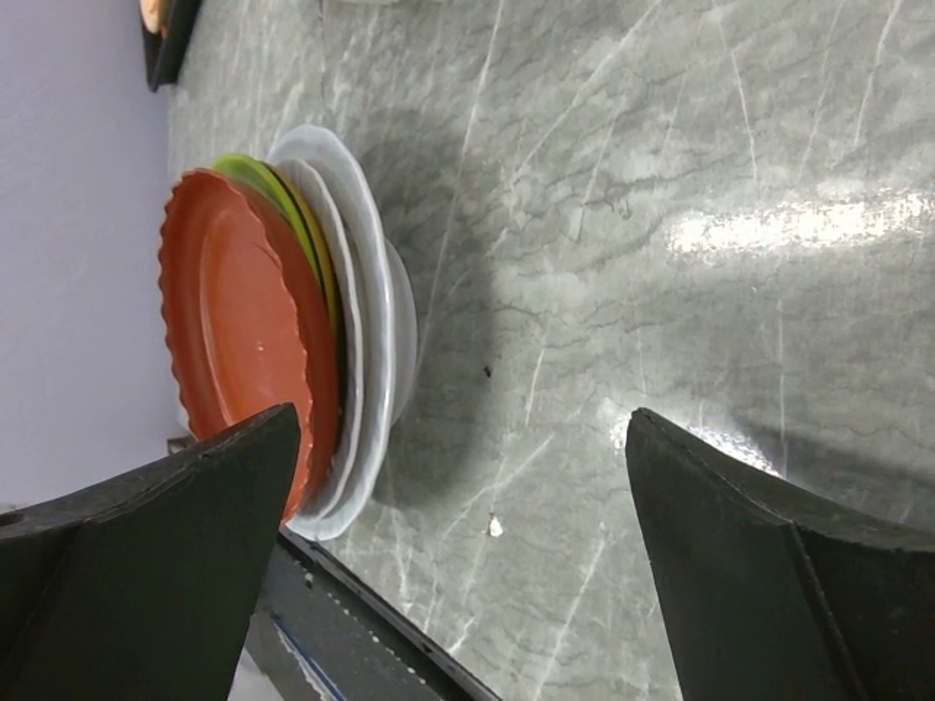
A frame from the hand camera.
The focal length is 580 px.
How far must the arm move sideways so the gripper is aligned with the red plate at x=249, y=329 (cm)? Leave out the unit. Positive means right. -11.6
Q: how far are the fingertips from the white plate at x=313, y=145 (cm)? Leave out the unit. 18.2
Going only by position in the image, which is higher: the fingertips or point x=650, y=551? the fingertips
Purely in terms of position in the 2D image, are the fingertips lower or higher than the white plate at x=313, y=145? lower
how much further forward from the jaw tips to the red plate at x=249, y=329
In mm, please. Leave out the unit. 116
